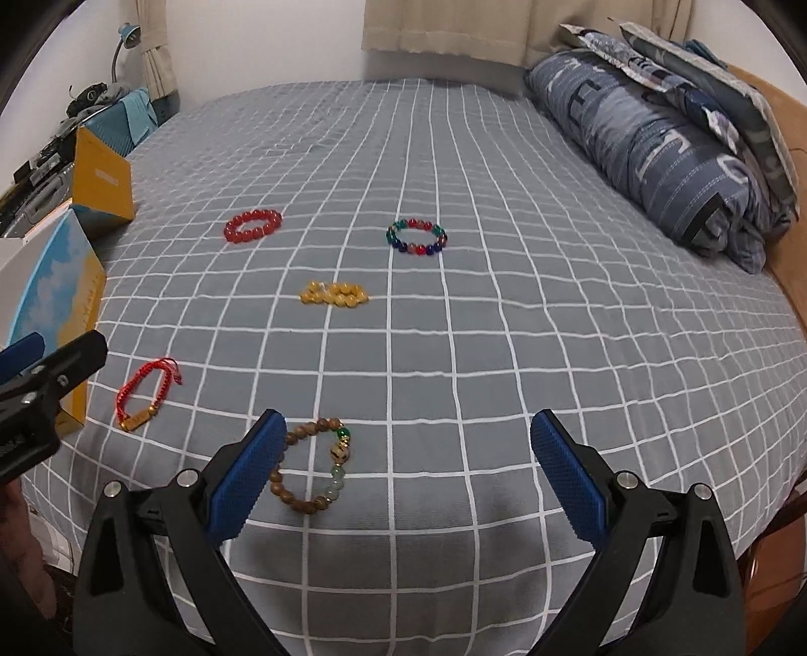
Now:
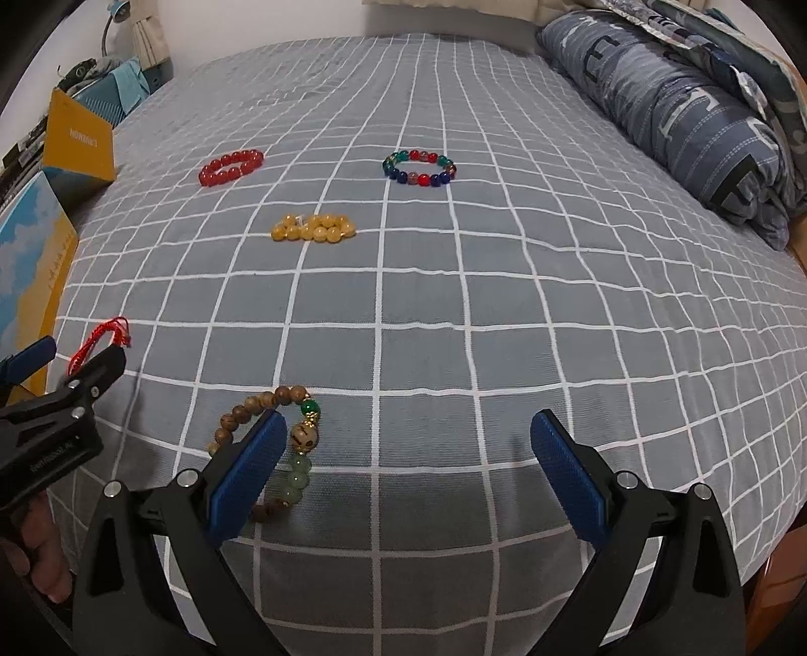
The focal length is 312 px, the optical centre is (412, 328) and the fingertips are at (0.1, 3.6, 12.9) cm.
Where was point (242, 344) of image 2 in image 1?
[286, 387]
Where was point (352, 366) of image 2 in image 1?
[371, 403]
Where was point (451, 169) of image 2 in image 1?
[442, 239]
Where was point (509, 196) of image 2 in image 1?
[490, 262]
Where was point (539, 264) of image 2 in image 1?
[511, 321]
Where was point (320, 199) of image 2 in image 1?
[336, 266]
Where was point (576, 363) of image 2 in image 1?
[536, 398]
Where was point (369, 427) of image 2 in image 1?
[385, 446]
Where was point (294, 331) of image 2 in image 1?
[326, 378]
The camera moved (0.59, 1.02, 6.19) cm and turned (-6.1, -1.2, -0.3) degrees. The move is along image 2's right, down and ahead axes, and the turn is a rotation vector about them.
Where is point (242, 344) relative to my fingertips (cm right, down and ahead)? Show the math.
Same point in image 1: (286, 387)
Lens distortion: too large to triangulate
Estimated depth ≈ 15.0 cm
Right of the camera ≈ -9.1 cm
Down from the camera ≈ 0.9 cm
Offset = (right, down, depth) - fingertips = (-9.1, 0.9, 15.0) - (0.1, 3.6, 12.9) = (-9.2, -2.7, 2.1) cm
Would the fingertips close on that exact spot? no
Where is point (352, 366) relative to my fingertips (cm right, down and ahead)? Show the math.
Same point in image 1: (371, 403)
Lens distortion: small
With the camera's turn undone = (371, 403) rotated by (6.1, 1.2, 0.3) degrees = (378, 368)
Parallax in x = 378 - 352 = 26 px
Pixels from centre = 378 - 412 = -34 px
Depth = (focal length × move right - pixels from centre × move ahead) / parallax = (312 × 0.59 - (-34) × 6.19) / 26 = (184.08 - (-210.46)) / 26 = 394.54 / 26 = 15.2 cm
Right of the camera = (x - centre x) × depth / focal length = (352 - 412) × 15.2 / 312 = -2.9 cm
Down from the camera = (y - centre y) × depth / focal length = (366 - 328) × 15.2 / 312 = 1.9 cm
Offset = (right, down, depth) - fingertips = (-2.9, 1.9, 15.2) - (0.1, 3.6, 12.9) = (-3.0, -1.7, 2.3) cm
Would the fingertips close on that exact spot? no
